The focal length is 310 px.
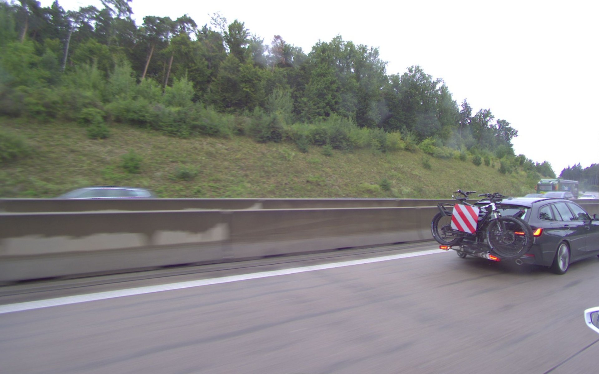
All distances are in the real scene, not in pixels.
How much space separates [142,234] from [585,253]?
9.20m

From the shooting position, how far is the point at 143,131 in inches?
1294

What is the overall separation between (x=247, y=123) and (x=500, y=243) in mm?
38236

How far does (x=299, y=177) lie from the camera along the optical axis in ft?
118

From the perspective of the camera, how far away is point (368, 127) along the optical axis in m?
54.9

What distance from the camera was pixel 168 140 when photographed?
33.0m

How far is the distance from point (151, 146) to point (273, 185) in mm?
12782

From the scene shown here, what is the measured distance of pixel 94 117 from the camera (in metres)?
29.3

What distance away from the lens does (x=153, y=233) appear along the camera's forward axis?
567cm

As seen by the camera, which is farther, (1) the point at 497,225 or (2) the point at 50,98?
(2) the point at 50,98

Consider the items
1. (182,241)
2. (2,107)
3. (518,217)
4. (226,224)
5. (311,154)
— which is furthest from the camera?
(311,154)

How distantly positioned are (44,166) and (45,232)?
82.2 ft

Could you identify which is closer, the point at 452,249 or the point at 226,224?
the point at 452,249

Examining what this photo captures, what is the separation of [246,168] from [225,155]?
9.62ft

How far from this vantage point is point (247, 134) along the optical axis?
4070 centimetres

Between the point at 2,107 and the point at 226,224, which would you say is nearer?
the point at 226,224

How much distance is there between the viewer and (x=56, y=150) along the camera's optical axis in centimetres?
2587

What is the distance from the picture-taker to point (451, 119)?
15.7 ft

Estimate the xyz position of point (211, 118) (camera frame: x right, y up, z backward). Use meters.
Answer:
(-10.94, 8.29, -37.46)

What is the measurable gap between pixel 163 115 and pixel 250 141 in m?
10.3

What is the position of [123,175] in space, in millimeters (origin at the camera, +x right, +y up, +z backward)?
(-15215, 1086, -26220)

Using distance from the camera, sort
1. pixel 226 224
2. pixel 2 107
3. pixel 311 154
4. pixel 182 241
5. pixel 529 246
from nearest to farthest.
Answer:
pixel 529 246
pixel 182 241
pixel 226 224
pixel 2 107
pixel 311 154

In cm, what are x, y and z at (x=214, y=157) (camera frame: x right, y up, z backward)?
(-954, 333, -3342)
